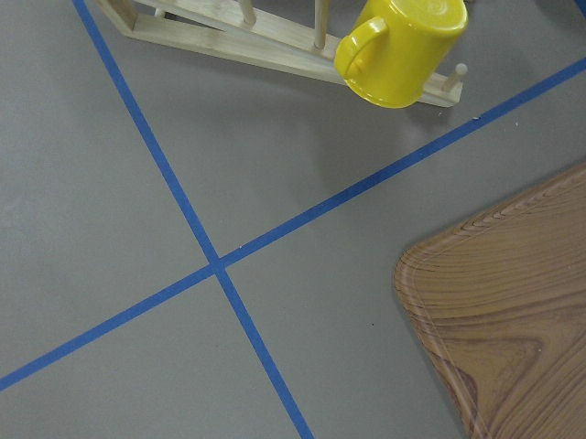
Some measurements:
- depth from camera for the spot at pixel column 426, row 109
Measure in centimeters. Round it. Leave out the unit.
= 38
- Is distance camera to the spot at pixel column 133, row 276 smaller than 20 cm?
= no
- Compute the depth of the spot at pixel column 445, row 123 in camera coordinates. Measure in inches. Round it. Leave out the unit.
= 15
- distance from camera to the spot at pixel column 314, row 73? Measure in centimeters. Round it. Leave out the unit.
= 38
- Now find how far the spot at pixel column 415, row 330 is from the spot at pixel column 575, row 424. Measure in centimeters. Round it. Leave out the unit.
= 15
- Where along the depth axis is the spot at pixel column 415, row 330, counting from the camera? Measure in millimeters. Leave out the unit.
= 363
